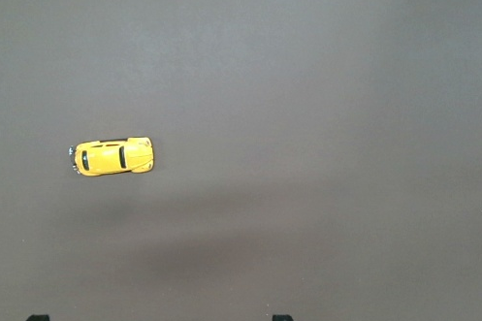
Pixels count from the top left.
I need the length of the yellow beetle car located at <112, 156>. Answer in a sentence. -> Taking its longest dimension, the yellow beetle car located at <112, 156> measures about 11.2 cm.
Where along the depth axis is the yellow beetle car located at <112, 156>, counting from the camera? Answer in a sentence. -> The estimated depth of the yellow beetle car located at <112, 156> from the camera is 49.1 cm.
